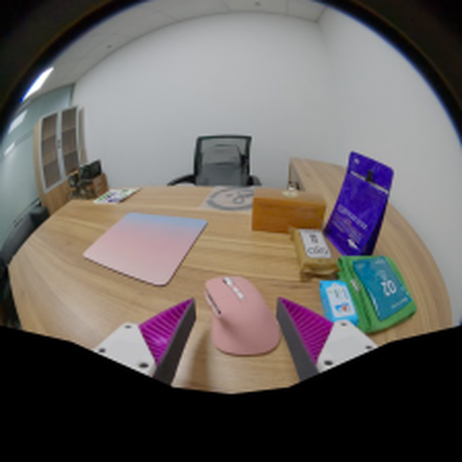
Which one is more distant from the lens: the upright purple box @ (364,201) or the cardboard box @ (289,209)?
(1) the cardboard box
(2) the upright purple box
1
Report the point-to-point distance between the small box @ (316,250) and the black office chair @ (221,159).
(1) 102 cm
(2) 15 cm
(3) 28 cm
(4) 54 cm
1
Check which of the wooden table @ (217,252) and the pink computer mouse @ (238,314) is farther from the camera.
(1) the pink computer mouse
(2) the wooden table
2
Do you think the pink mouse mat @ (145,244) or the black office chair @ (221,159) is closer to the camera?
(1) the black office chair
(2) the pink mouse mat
2
